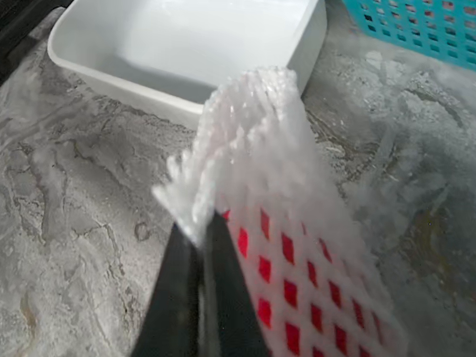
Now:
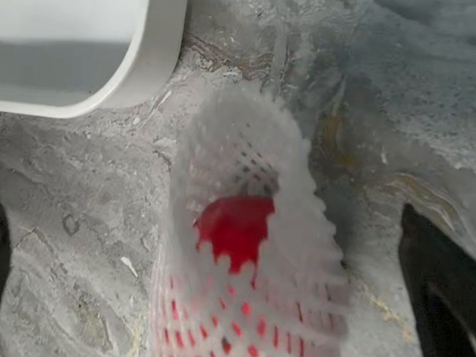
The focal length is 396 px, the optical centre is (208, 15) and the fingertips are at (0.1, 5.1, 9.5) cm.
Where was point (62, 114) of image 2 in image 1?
[181, 111]
